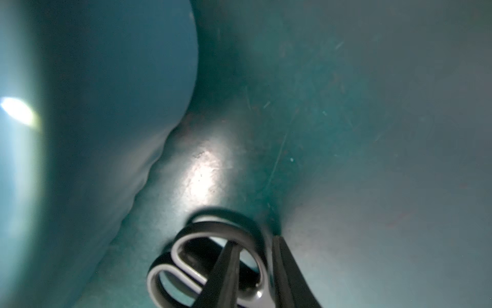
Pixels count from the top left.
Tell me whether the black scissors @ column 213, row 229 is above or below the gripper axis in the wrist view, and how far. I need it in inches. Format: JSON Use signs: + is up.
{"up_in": 0.6}

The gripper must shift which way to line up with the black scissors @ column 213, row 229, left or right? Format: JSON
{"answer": "left"}

